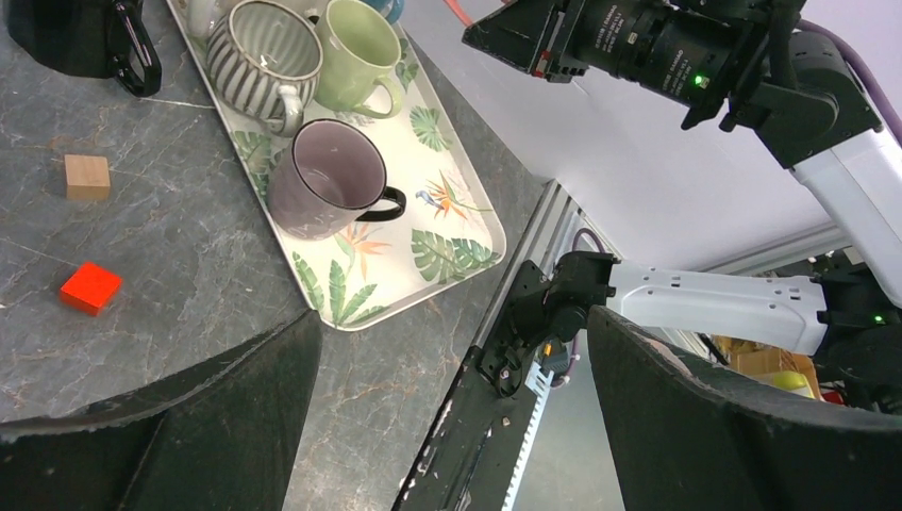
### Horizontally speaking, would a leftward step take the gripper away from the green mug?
No.

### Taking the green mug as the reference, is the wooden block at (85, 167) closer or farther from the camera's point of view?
Closer.

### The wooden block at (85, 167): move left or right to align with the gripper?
Right.

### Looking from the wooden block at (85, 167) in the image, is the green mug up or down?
Up.

